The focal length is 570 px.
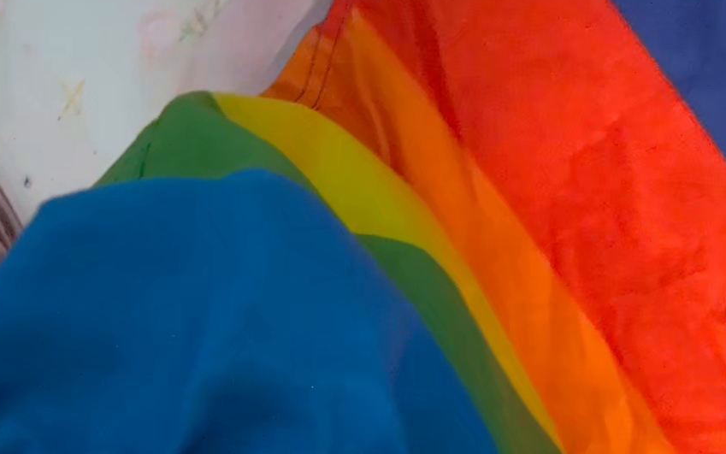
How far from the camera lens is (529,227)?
22.5 centimetres

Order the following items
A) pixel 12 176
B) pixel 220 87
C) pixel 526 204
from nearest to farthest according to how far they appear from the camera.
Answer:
1. pixel 526 204
2. pixel 220 87
3. pixel 12 176

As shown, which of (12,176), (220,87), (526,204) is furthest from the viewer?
(12,176)

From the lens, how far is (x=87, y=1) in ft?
1.10

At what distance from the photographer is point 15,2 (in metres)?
0.36

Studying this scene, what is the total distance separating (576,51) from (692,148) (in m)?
0.05

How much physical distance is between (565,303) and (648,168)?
0.06m

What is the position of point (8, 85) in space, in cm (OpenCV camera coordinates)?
(-19.7, -7.1, 36.9)

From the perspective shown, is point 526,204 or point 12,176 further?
point 12,176

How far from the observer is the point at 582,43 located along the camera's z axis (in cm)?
21.0

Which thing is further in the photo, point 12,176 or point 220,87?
point 12,176

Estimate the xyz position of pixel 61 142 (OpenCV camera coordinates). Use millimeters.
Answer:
(-165, -40, 353)

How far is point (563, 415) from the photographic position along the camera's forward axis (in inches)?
8.29

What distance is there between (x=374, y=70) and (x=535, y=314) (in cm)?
11.5

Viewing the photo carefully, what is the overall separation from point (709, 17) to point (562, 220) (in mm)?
79

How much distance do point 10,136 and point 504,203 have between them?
29.9cm

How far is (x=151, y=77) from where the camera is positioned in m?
0.32

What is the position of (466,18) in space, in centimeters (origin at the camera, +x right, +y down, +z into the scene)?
(4.1, -7.3, 22.8)

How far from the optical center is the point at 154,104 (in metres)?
0.32

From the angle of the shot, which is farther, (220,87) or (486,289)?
(220,87)

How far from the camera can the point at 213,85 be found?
0.30 m

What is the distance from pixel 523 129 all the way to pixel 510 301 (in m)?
0.06

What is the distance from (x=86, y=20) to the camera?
336 mm
